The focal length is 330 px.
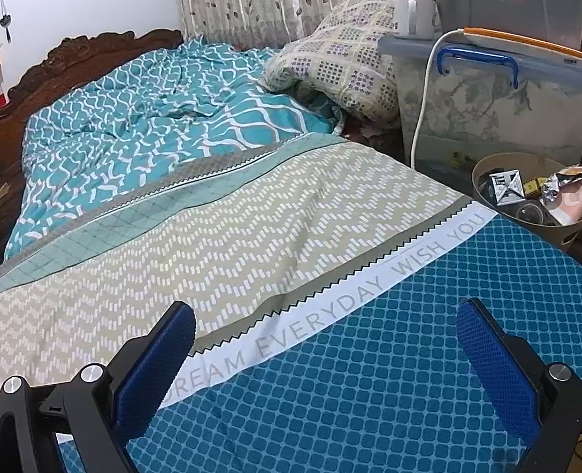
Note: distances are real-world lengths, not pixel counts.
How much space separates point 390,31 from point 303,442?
813mm

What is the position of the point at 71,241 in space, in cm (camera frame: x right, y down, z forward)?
(-41.2, 1.5, 51.7)

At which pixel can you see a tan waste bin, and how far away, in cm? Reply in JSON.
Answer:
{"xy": [569, 231], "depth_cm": 33.5}

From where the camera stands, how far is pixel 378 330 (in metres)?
0.28

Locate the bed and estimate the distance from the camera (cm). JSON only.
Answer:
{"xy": [230, 231], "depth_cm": 46.4}

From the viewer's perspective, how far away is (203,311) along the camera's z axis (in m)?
0.35

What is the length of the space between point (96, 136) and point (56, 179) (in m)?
0.46

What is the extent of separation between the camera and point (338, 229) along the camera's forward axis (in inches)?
16.19

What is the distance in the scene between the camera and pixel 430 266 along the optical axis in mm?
326

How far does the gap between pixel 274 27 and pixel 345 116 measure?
110.1 centimetres

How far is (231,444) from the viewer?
0.22 metres

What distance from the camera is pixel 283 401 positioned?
0.25 metres

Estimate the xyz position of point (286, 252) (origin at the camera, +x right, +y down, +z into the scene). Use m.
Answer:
(-0.005, 0.020, 0.394)

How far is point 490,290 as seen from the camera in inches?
11.04

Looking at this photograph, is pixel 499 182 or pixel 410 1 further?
pixel 410 1

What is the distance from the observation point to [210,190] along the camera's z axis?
1.892 ft

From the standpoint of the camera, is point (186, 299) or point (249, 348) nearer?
point (249, 348)

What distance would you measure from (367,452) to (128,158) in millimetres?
959

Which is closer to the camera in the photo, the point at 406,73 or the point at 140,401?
the point at 140,401
